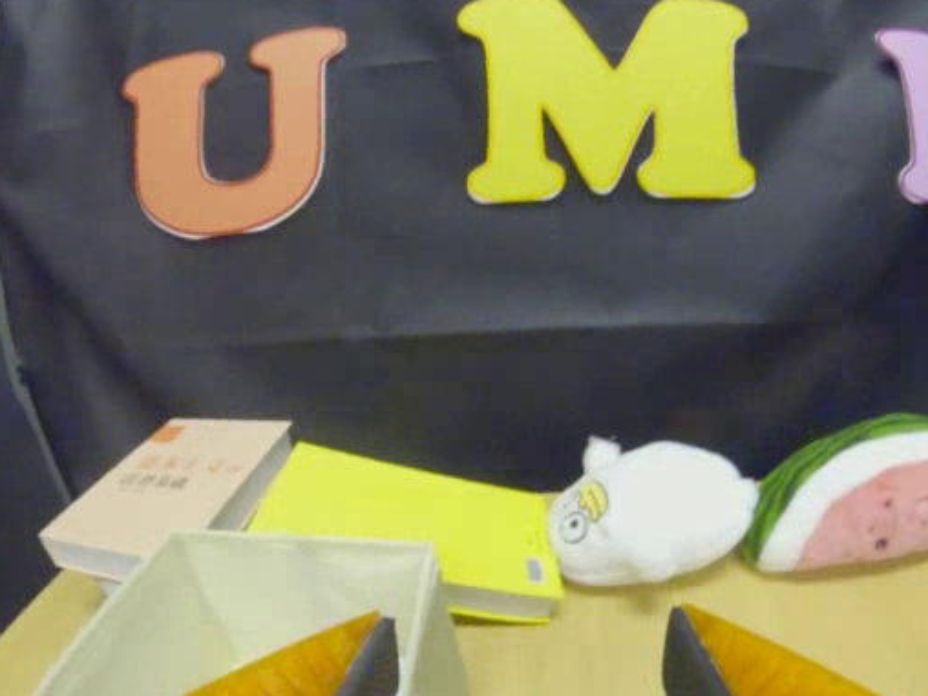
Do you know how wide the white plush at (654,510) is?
The white plush at (654,510) is roughly 18.1 centimetres across.
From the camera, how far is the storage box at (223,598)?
The depth of the storage box at (223,598) is 34.1 centimetres.
